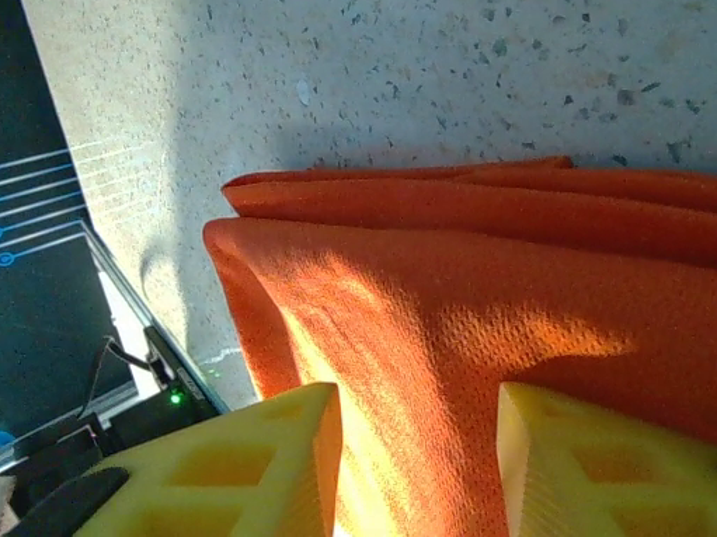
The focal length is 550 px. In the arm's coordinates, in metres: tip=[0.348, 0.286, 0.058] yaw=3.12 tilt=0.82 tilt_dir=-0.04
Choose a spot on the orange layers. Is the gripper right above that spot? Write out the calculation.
Orange layers: pixel (547, 299)
Spot straight below the gripper: (473, 370)
Error right in the image ~ 0.012 m
Error up in the image ~ 0.020 m
Image right, in the arm's axes = (cos(yaw), sin(yaw)) = (cos(3.12), sin(3.12)) = (-1.000, 0.022)
Image up, in the arm's axes = (-sin(yaw), cos(yaw)) = (-0.022, -1.000)
Move = error right * image right + error up * image up = 0.012 * (-1.000, 0.022) + 0.020 * (-0.022, -1.000) = (-0.012, -0.020) m
Goal = tip + move = (0.348, 0.286) + (-0.012, -0.020) = (0.336, 0.266) m
Distance to move = sqrt((-0.012)**2 + (-0.020)**2) = 0.023 m
Lined up (within 0.02 m)? 0.023 >= 0.02, so no
